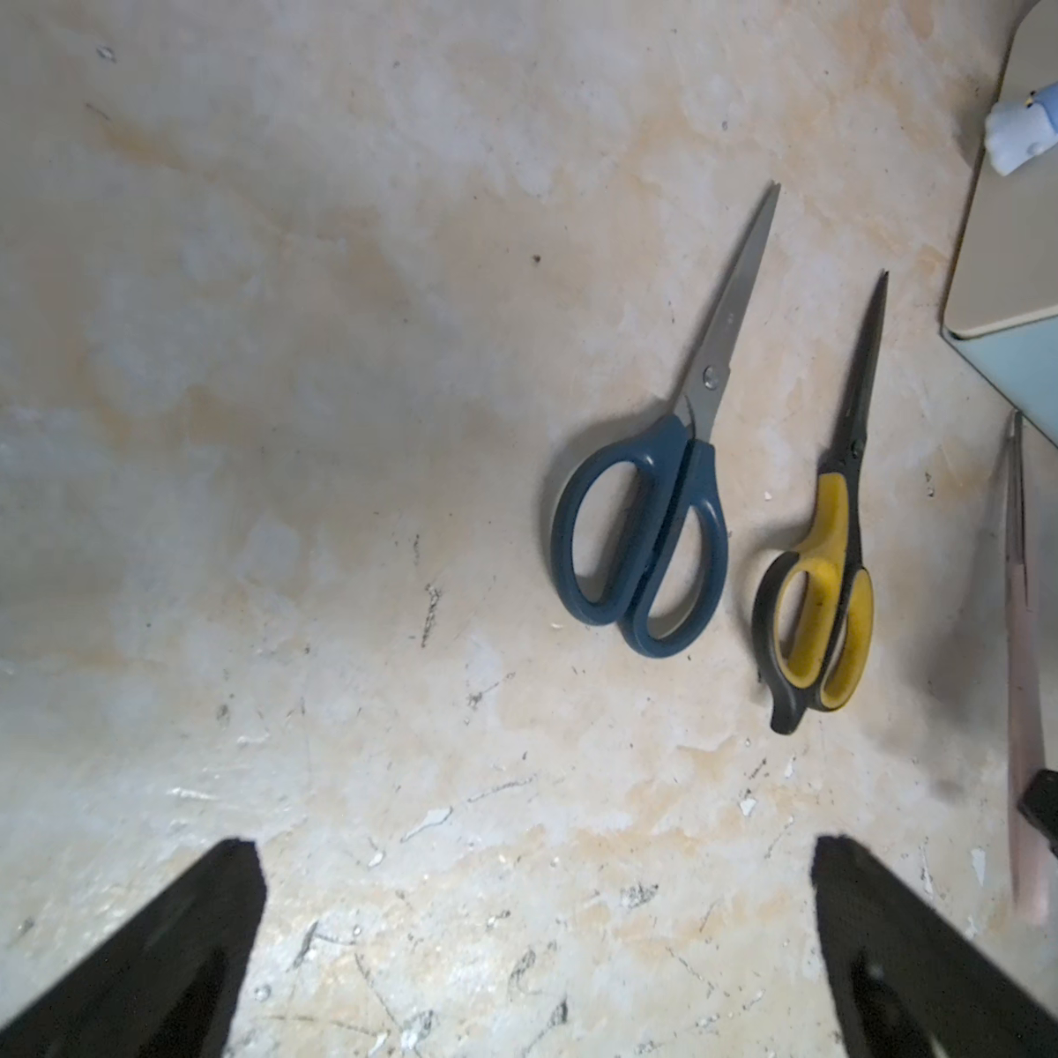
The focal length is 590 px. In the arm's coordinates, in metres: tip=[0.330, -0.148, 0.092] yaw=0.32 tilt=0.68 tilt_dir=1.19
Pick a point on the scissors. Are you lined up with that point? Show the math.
Scissors: pixel (672, 453)
Where the gripper would land if lowered vertically: (423, 734)
Offset right in the image ≈ 0.077 m
Offset up in the image ≈ 0.076 m
Image right, in the arm's axes = (cos(yaw), sin(yaw)) = (cos(0.32), sin(0.32)) = (0.949, 0.315)
Image up, in the arm's axes = (-sin(yaw), cos(yaw)) = (-0.315, 0.949)
Move = offset right · image right + offset up · image up = 0.077 · (0.949, 0.315) + 0.076 · (-0.315, 0.949) = (0.049, 0.096) m
Target = tip + move = (0.330, -0.148) + (0.049, 0.096) = (0.379, -0.052) m
Length of the move = √(0.049² + 0.096²) = 0.108 m
Lined up (within 0.02 m)? 0.108 ≥ 0.02, so no
